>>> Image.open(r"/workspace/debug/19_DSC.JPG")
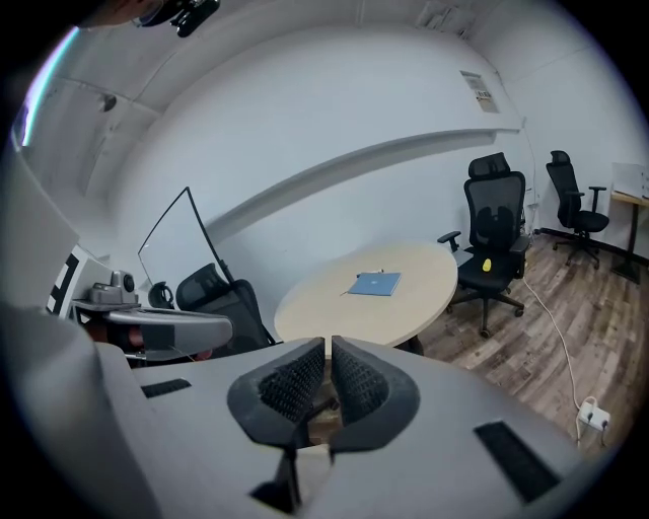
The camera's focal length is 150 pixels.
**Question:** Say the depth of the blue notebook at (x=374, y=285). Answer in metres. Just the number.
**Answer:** 0.673

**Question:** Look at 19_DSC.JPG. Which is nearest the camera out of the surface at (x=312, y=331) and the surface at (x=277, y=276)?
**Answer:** surface at (x=312, y=331)

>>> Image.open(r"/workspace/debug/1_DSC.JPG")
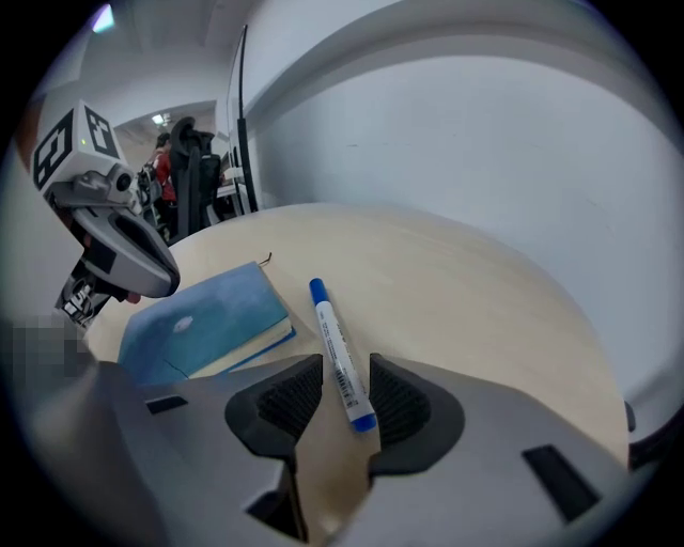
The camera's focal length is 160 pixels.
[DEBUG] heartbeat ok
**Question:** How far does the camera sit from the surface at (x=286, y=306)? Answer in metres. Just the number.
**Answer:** 0.169

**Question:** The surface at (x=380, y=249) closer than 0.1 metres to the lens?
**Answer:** no

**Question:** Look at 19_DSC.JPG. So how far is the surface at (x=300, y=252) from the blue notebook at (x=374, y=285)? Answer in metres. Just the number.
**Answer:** 0.829

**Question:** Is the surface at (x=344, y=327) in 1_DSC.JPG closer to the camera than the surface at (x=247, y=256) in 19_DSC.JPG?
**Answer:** yes

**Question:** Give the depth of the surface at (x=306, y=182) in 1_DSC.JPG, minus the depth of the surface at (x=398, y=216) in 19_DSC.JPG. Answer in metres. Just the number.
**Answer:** -0.275

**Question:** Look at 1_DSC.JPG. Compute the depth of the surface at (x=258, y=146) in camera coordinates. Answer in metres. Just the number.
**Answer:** 1.349

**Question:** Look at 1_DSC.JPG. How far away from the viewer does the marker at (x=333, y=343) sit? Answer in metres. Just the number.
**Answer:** 0.119

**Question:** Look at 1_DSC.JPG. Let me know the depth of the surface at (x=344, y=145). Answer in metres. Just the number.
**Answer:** 0.675

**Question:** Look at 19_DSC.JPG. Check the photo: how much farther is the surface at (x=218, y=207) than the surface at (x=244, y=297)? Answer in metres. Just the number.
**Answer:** 0.359

